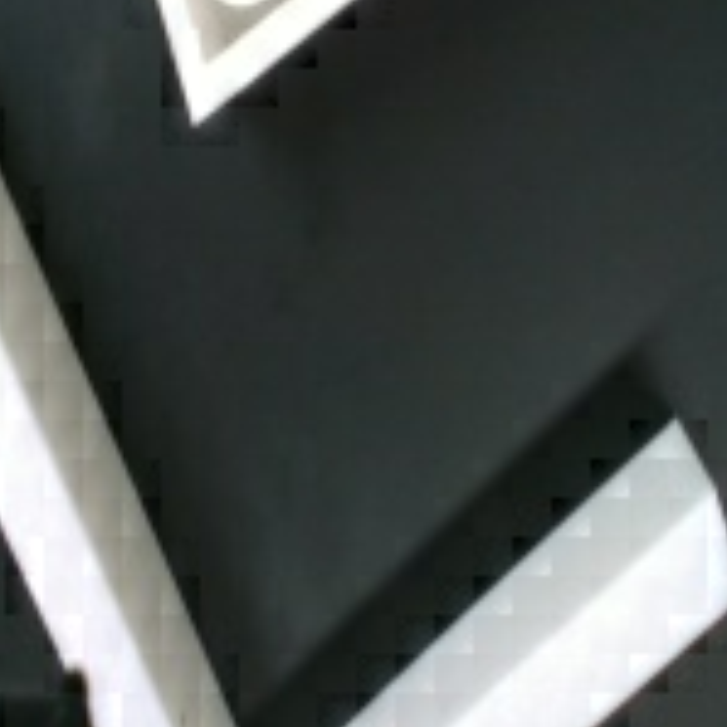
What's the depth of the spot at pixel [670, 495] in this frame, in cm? 21.6cm
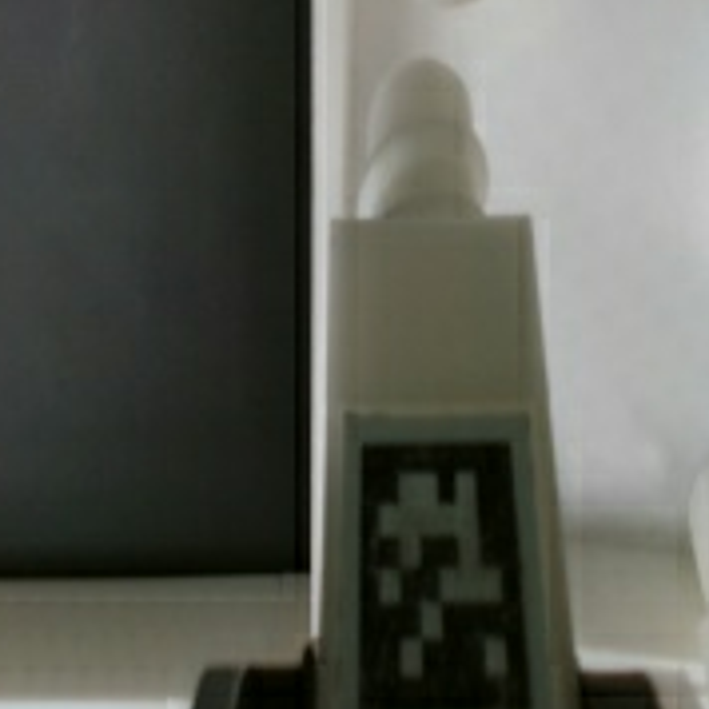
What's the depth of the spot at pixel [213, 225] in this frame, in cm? 18.0cm
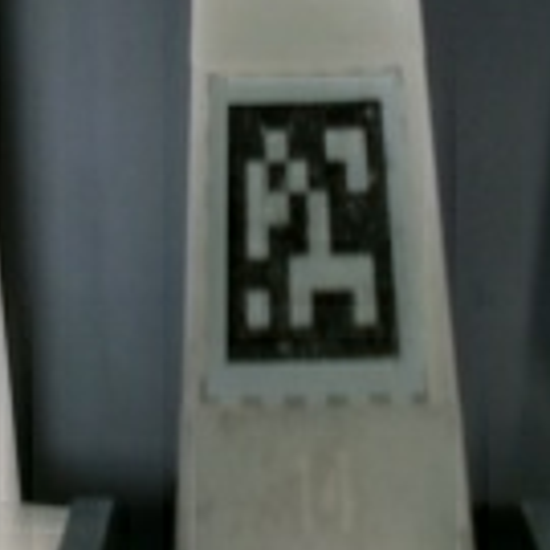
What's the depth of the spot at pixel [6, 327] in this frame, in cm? 20.4cm
